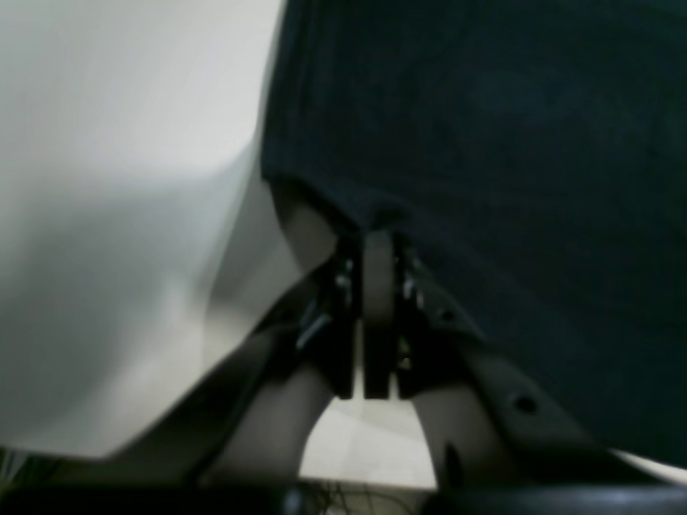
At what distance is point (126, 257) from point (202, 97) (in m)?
0.104

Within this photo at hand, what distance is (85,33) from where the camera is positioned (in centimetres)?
23.9

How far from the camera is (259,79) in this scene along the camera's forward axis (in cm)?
24.3

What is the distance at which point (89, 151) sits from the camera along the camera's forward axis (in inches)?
8.92

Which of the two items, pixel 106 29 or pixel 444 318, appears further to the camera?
pixel 106 29

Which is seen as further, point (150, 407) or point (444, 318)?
point (150, 407)

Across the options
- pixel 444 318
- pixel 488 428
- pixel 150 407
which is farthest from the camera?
pixel 150 407

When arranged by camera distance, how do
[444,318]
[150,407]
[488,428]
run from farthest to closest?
[150,407] > [444,318] > [488,428]

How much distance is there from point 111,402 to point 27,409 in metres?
0.039

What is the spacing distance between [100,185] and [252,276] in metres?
0.099

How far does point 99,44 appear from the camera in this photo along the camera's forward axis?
0.783 feet

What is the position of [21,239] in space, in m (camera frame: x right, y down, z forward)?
(-0.169, -0.010, 0.214)

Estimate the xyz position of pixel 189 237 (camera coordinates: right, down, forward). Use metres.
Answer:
(-0.084, -0.011, 0.221)

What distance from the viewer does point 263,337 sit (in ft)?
0.256

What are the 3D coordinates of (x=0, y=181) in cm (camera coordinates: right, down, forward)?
(-18.3, -4.1, 21.8)

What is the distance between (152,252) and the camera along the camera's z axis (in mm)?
218

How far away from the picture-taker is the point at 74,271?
21.3cm

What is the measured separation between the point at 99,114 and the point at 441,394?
247 mm

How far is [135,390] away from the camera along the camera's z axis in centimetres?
20.3

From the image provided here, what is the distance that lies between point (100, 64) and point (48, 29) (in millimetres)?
36

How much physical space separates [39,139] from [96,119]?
0.031m

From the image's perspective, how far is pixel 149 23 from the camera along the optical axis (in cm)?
24.4
